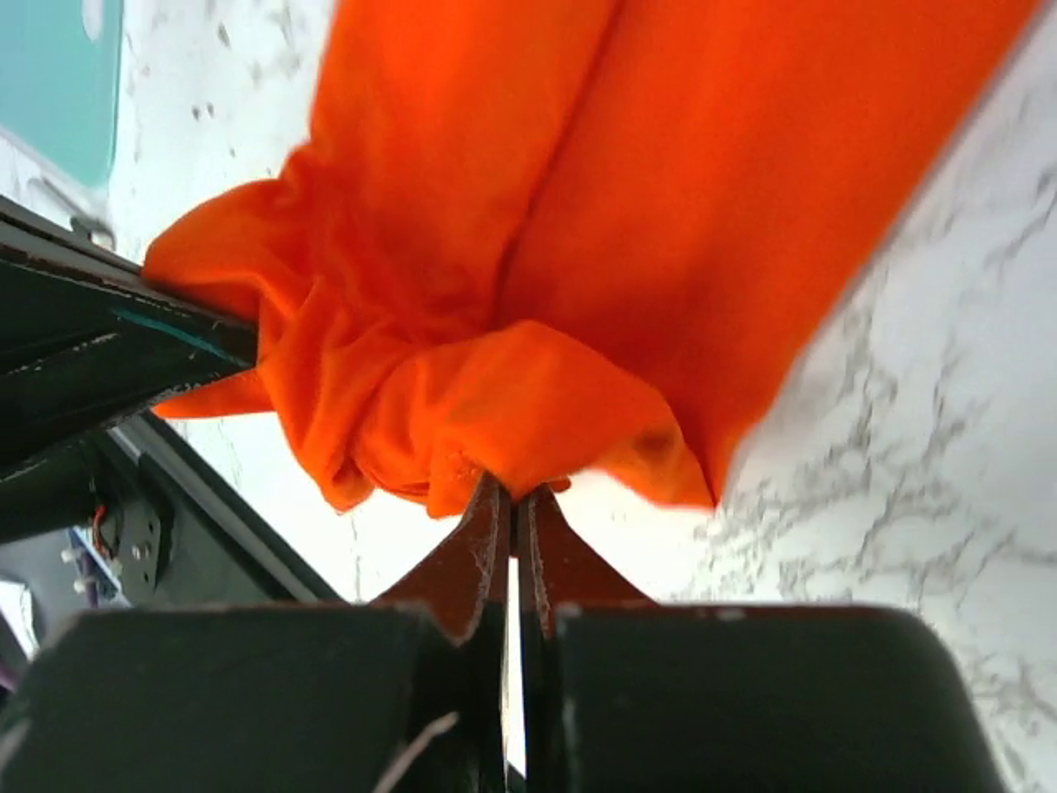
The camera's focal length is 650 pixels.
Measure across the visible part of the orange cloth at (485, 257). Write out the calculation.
Real span ≈ 18.9 cm
Endpoints: (147, 257), (867, 257)
Apparent span = 867 − 147 = 720 px
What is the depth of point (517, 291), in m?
0.21
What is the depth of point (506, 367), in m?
0.14
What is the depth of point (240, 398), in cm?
19.8
